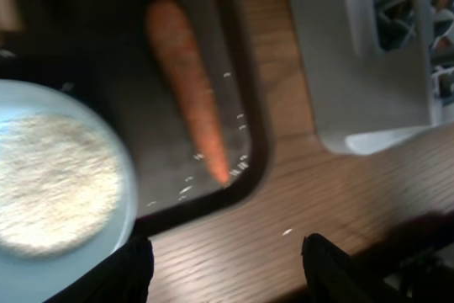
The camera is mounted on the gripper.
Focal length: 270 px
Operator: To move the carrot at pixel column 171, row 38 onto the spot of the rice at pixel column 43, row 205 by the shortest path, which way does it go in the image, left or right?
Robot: left
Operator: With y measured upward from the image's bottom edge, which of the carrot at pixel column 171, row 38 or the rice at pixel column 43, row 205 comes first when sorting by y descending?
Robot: the carrot
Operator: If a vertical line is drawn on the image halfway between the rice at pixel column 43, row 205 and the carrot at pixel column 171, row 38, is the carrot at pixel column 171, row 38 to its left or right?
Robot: right
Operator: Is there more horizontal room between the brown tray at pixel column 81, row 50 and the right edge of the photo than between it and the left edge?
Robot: yes
